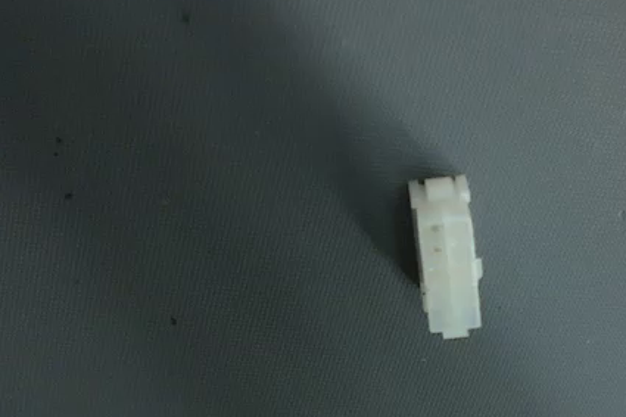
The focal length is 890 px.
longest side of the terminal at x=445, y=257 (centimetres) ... 3
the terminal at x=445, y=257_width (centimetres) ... 1
